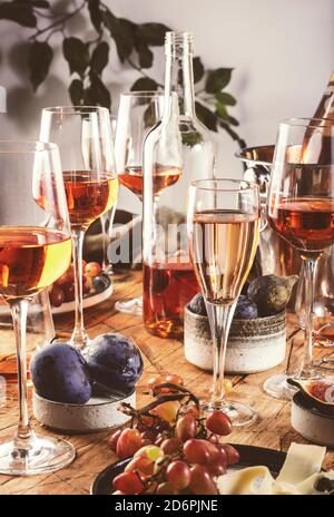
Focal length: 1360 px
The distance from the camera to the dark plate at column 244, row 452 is 38.7 inches.
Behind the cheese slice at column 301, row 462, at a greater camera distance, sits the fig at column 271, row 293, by 10.0 inches.
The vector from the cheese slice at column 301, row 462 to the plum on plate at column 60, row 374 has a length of 8.1 inches.
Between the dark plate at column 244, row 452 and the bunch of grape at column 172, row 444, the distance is 2.9 inches.
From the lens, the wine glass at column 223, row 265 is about 41.5 inches away.
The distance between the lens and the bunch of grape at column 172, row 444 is 36.8 inches.
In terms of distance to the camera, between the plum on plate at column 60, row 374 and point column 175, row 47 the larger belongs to point column 175, row 47.
